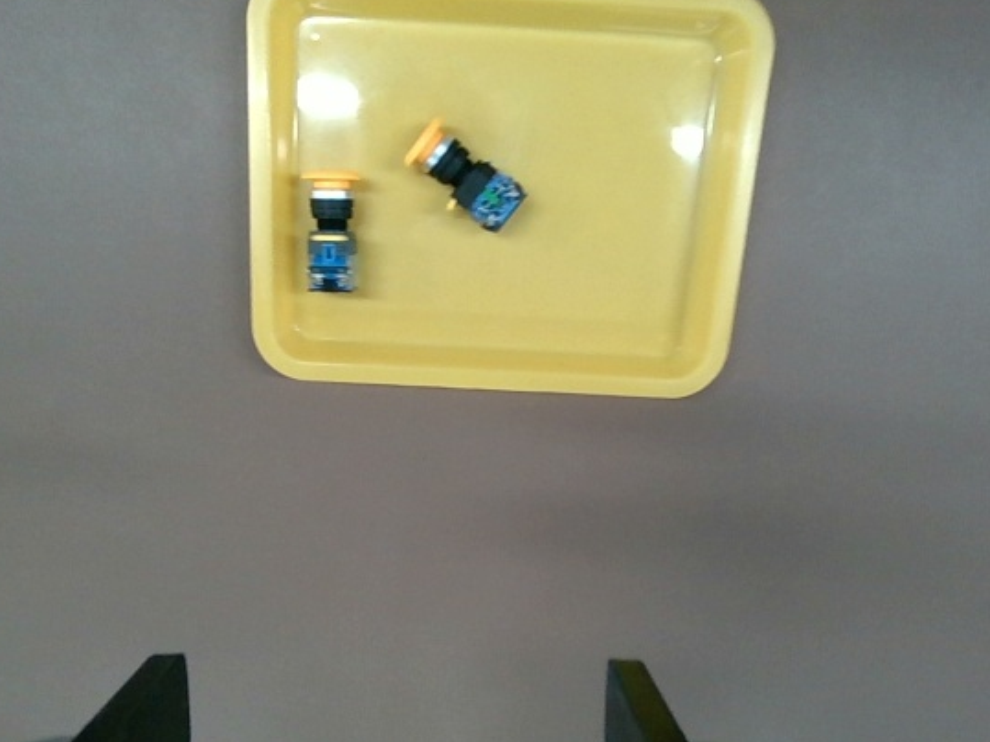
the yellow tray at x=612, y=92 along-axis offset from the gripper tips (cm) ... 34.4
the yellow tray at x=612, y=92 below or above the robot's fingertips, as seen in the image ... above
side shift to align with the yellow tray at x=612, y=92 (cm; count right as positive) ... 12.3
